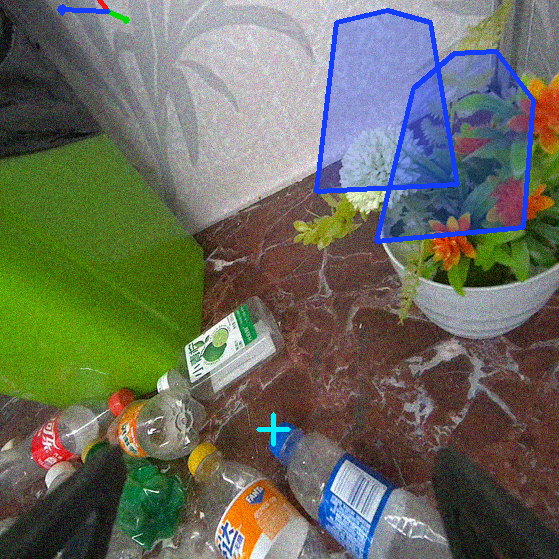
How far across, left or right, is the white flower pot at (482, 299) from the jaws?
135 mm to the right, more or less.

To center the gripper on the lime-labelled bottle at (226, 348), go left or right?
Confirmed: left.

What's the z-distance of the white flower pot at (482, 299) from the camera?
Approximately 201 mm.

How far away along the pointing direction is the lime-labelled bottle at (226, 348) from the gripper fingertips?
Something like 231 mm.

